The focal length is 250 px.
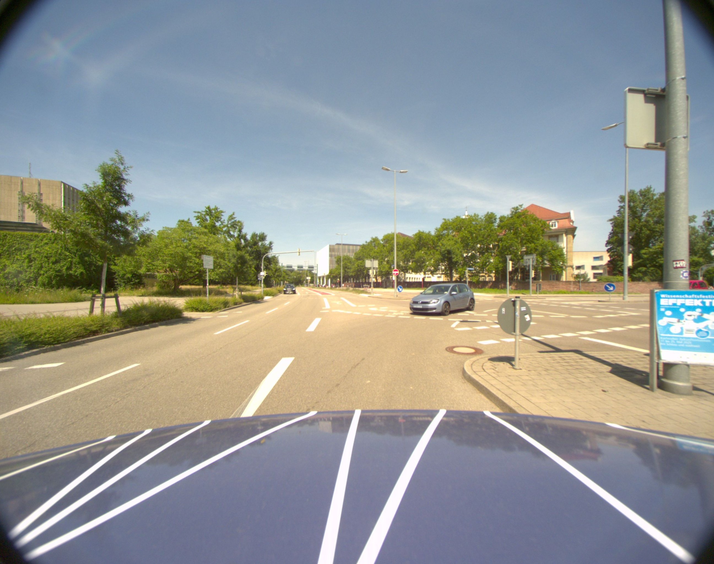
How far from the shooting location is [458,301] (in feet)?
39.6

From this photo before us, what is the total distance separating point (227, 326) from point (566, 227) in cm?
7694

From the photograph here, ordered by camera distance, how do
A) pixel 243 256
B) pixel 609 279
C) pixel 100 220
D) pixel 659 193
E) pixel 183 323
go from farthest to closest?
pixel 659 193, pixel 609 279, pixel 243 256, pixel 183 323, pixel 100 220

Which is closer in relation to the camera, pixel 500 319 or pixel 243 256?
pixel 500 319

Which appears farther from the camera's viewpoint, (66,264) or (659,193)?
(659,193)

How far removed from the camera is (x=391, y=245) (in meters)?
79.1

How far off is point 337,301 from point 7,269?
29.5m

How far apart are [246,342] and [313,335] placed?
6.59 ft

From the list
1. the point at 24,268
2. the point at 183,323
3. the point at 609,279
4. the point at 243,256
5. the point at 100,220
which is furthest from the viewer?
the point at 609,279

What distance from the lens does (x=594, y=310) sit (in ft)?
42.0

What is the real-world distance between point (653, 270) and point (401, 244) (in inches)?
2021

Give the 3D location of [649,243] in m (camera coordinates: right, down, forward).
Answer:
(62.00, -8.76, 53.42)

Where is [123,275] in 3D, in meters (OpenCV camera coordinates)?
(-26.74, -1.07, 28.52)

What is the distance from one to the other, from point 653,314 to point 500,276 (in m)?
73.5

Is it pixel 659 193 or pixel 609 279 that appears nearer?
pixel 609 279

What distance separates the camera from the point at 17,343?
5736 millimetres

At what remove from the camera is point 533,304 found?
16402 millimetres

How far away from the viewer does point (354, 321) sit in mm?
10981

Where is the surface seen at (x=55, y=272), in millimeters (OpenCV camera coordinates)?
(-27609, -1098, 22872)

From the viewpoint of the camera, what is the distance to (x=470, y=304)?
1289 cm

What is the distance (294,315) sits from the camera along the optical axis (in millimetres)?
13602

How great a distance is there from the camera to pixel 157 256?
23.6 metres

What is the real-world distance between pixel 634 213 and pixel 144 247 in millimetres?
82772
